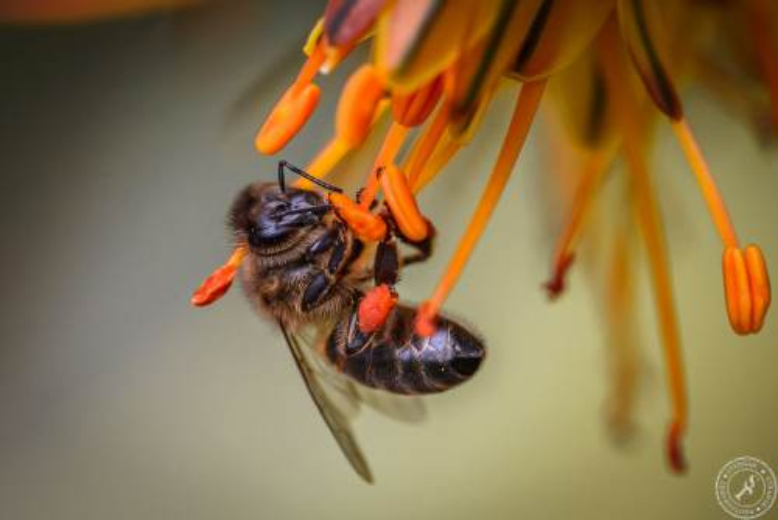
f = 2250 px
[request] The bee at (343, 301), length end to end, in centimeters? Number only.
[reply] 1.2
